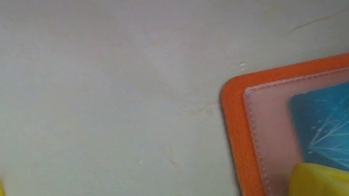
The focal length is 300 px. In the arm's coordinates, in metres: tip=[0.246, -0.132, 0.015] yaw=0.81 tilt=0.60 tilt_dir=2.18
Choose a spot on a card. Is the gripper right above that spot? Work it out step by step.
Card: pixel (334, 123)
Going straight down, the gripper lands at: (138, 178)
Error right in the picture ≈ 0.068 m
Error up in the picture ≈ 0.017 m
Picture right, in the arm's axes = (cos(yaw), sin(yaw)) = (cos(0.81), sin(0.81)) = (0.689, 0.724)
Picture up, in the arm's axes = (-sin(yaw), cos(yaw)) = (-0.724, 0.689)
Move = error right × picture right + error up × picture up = 0.068 × (0.689, 0.724) + 0.017 × (-0.724, 0.689) = (0.035, 0.061) m
Target = tip + move = (0.246, -0.132) + (0.035, 0.061) = (0.281, -0.071) m
Length of the move = √(0.035² + 0.061²) = 0.070 m
Lined up (within 0.02 m)? 0.070 ≥ 0.02, so no
